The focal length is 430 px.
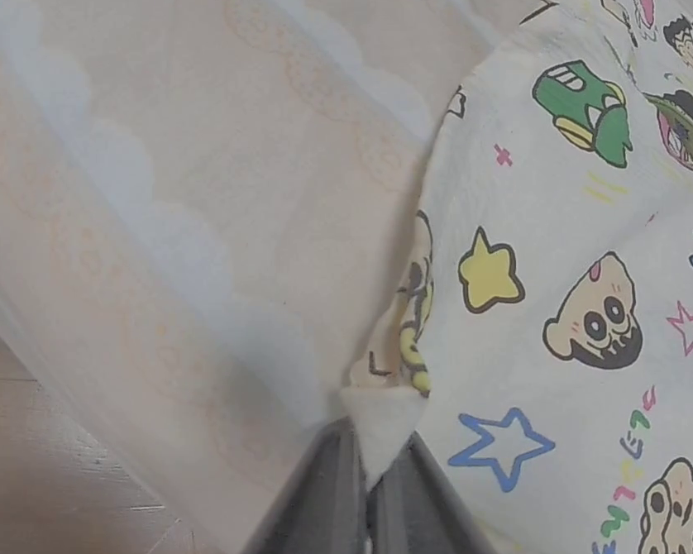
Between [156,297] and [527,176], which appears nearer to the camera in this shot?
[156,297]

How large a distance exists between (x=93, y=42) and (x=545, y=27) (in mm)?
181

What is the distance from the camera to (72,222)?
0.094 meters

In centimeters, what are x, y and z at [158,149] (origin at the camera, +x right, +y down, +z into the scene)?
(-4.7, -3.1, 9.9)

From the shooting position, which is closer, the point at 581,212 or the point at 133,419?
the point at 133,419

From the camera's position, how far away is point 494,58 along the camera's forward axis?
0.145m

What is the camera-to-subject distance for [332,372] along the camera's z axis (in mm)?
100

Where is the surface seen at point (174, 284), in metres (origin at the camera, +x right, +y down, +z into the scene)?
(-0.040, 0.003, 0.096)

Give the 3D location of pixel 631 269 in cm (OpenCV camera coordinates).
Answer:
(10.4, 0.0, 14.0)

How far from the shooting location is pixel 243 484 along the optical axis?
10.1 centimetres

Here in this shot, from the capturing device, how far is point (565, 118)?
5.59 inches

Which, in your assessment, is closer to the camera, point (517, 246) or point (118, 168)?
point (118, 168)

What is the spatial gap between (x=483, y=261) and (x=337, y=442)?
0.206ft

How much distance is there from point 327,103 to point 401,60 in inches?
1.50

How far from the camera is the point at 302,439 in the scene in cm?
9.8

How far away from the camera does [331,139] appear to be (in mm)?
114

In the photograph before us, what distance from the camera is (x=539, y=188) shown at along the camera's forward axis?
0.129 m

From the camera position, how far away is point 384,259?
0.109 m

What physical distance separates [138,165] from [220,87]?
1.25 inches

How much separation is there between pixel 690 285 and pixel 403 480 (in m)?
0.161

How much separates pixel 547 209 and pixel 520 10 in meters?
0.122
